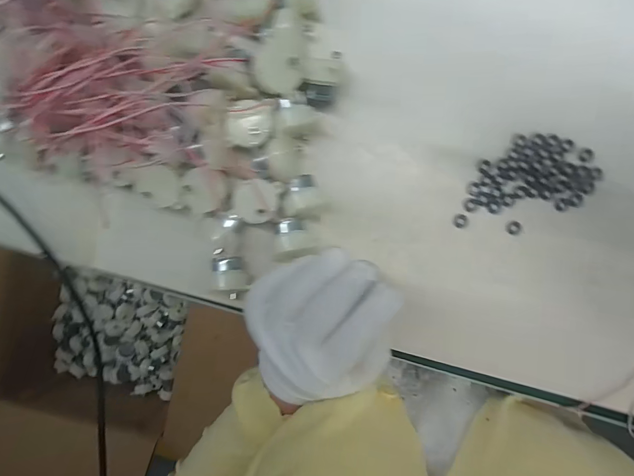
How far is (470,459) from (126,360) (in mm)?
633

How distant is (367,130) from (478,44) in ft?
0.366

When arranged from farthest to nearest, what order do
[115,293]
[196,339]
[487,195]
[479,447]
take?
[115,293]
[196,339]
[487,195]
[479,447]

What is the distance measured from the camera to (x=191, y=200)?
0.875ft

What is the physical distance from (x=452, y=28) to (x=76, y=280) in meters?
0.683

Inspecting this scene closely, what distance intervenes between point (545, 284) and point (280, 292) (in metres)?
0.206

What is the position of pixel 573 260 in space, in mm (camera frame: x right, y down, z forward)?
(198, 17, 283)

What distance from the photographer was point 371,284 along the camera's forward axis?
0.727ft

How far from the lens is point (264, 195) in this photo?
26.5 centimetres

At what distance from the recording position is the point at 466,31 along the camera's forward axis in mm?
290

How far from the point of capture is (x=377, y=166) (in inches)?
11.34

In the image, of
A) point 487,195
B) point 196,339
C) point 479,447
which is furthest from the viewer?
point 196,339

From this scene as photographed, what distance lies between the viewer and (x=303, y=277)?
0.773ft

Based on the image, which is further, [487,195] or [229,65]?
[487,195]

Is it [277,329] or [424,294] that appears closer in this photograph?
[277,329]

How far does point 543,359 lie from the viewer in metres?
0.285

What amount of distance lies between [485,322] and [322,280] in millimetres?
144

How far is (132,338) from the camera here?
26.24 inches

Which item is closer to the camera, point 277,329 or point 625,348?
point 277,329

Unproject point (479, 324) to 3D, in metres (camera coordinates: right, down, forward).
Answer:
(0.126, 0.067, 0.285)

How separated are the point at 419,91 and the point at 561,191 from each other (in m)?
0.133

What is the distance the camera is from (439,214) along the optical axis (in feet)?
0.935

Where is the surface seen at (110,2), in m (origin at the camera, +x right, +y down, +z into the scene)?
(-0.153, -0.174, 0.271)
